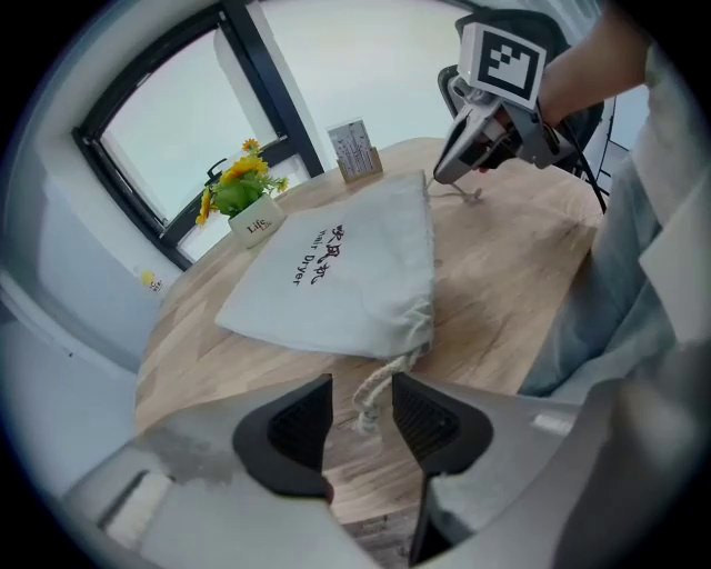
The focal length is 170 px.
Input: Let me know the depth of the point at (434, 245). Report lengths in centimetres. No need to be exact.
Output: 17 centimetres.
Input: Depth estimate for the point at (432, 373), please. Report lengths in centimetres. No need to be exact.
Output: 11 centimetres.
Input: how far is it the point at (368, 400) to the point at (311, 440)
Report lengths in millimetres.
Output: 47 millimetres.
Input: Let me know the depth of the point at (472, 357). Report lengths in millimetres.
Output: 102 millimetres.
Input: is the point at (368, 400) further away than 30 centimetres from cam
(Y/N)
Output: N.
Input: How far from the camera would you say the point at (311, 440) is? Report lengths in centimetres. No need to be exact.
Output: 7 centimetres.
